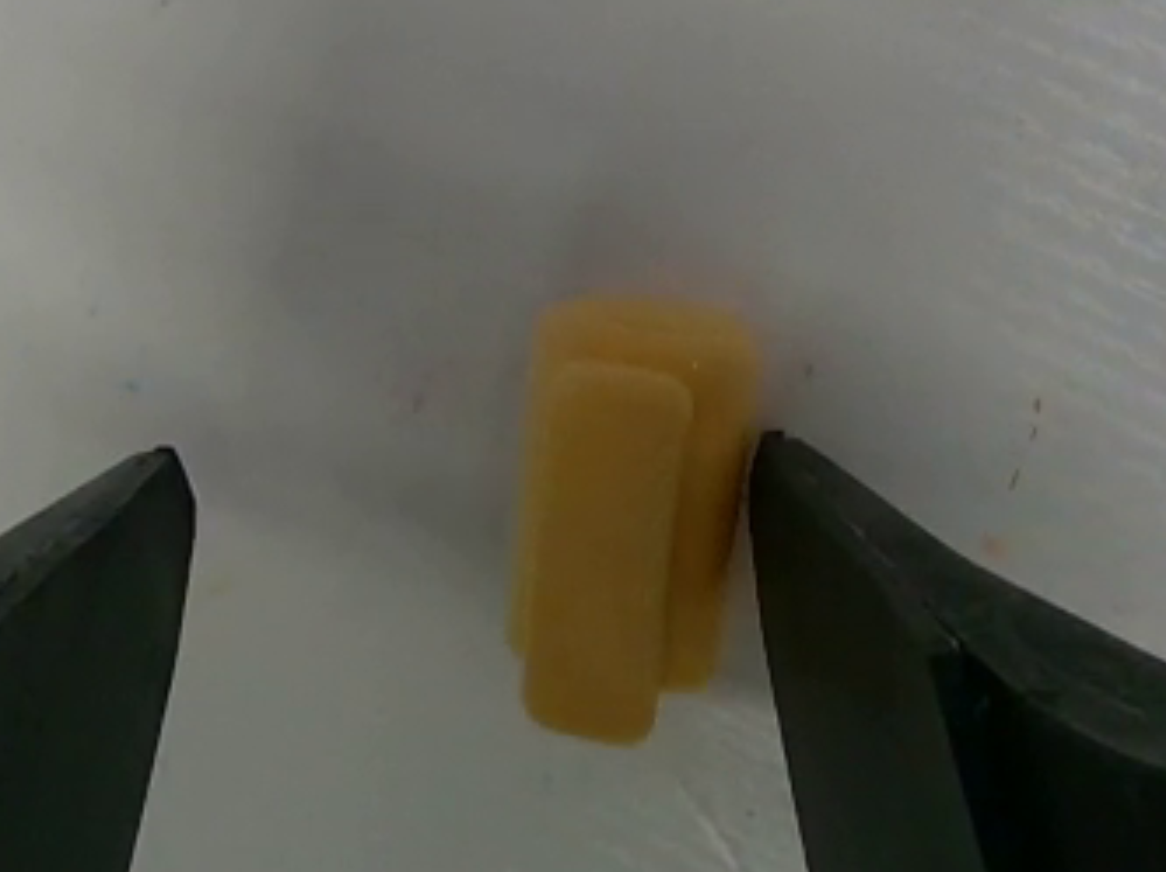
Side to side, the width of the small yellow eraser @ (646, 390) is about 22 millimeters.
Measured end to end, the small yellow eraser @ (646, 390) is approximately 47 millimeters.
